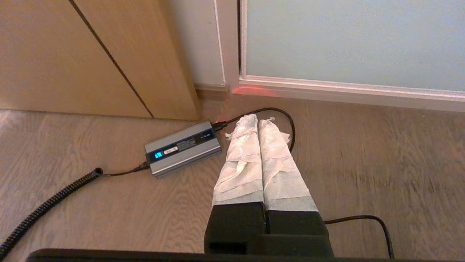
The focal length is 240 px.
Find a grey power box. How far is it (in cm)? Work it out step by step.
Pixel: (191, 145)
Opposite edges: (147, 162), (215, 135)
Apparent size = sqrt((215 - 147)**2 + (162 - 135)**2) = 73 px
Physical size ~ 22.0 cm
Depth = focal length * physical size / apparent size = 240 * 22.0 / 73 = 72.3 cm
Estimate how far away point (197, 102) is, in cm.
75.8
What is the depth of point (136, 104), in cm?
73.2
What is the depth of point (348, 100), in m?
0.829
